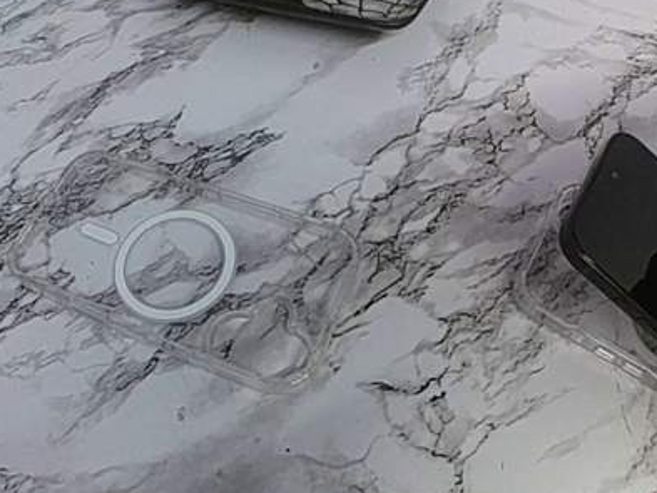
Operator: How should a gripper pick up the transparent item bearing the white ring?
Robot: Grasp it gently by its raised rim, without squeezing hard enough to bend it.
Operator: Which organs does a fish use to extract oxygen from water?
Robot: Its gills
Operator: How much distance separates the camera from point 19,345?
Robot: 21.9 cm from the camera.
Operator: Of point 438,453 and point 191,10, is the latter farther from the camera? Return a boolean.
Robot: True
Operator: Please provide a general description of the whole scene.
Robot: A white surface with dark, marble-like veining fills the view. A transparent case with a white ring lies on the left, while a dark, glossy device rests against another clear case at the right edge. Part of another dark-edged object is visible at the top.
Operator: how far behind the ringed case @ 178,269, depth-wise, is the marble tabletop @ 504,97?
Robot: The marble tabletop @ 504,97 sits 5.9 cm further back.
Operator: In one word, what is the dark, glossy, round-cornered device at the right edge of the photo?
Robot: Phone
